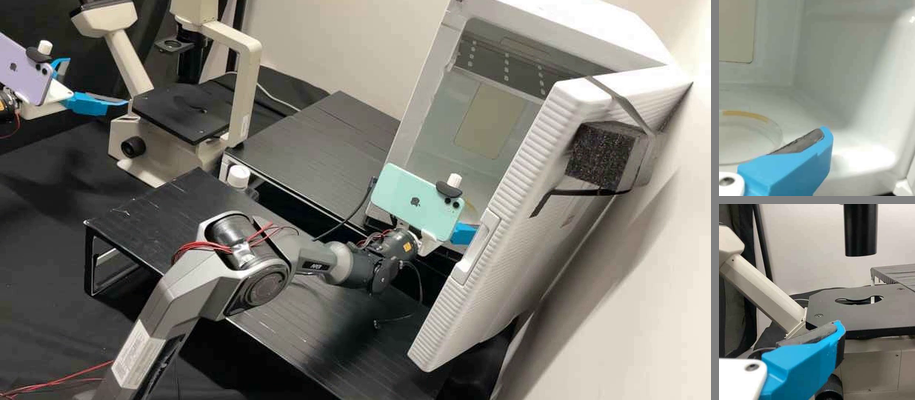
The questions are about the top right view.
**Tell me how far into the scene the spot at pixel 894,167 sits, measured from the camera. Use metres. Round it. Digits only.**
0.21

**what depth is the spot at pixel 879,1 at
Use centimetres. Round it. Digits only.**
24

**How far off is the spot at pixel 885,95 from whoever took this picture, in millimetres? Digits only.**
224

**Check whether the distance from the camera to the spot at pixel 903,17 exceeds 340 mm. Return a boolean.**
False

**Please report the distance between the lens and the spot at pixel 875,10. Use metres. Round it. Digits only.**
0.24

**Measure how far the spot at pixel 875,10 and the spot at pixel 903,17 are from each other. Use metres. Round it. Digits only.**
0.04

